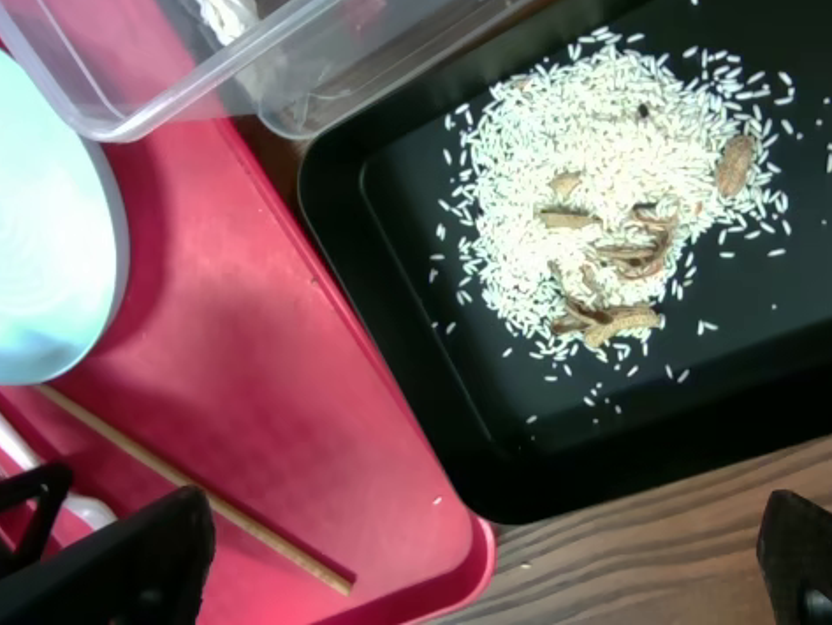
so is the pale blue plate near (27, 222) left of the tool tip or what
True or false? Answer: true
so is the black tray near (813, 367) left of the tool tip or what
True or false? Answer: false
Along the line the hand is pointing, how far ahead of the fingertips does the black tray near (813, 367) lie in inches? Answer: That'd be 5.6 in.
How much more forward travel do the fingers need to be level with the pale blue plate near (27, 222) in inches? Answer: Looks like 8.4 in.
